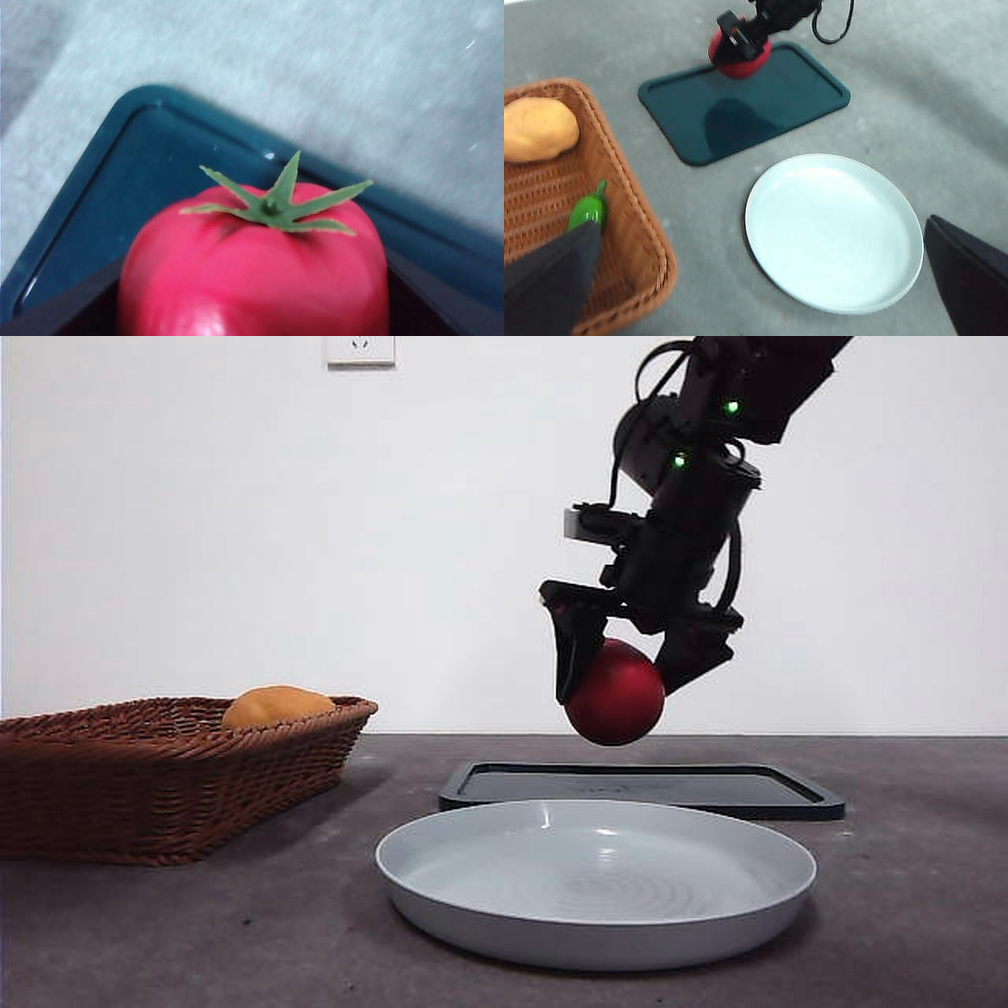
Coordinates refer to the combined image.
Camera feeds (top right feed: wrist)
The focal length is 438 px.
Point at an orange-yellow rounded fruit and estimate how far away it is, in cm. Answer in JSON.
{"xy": [525, 130], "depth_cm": 43.5}
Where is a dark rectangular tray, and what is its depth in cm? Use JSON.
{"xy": [742, 98], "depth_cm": 60.6}
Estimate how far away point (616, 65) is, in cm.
63.1
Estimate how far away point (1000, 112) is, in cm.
66.1
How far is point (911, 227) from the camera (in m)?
0.475
